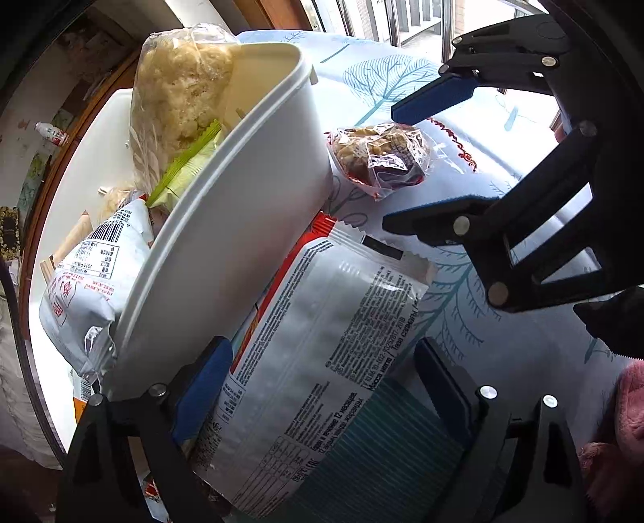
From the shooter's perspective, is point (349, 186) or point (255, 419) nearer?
point (255, 419)

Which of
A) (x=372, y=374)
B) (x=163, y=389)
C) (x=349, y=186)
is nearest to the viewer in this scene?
(x=163, y=389)

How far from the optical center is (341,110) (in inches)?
5.01

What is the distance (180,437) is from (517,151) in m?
0.201

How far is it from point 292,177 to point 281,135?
0.020m

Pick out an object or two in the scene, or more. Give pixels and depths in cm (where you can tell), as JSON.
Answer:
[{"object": "pink sleeve", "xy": [620, 422]}, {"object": "large silver-and-red snack bag", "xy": [322, 342], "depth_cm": 9.4}]

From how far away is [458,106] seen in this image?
0.108 m

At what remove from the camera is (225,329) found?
10.6 cm

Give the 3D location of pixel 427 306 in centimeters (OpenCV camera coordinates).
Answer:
(4.5, 1.4, 9.7)

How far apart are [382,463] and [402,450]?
0.012 m

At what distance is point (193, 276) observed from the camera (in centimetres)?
7.4

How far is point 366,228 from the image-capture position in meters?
0.112

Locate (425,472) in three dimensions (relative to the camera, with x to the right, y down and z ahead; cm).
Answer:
(5.0, 9.5, 8.1)

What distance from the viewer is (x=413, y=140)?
9.2 cm

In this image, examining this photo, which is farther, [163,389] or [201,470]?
[201,470]

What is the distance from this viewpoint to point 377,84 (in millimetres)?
126

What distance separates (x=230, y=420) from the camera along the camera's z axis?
98 millimetres
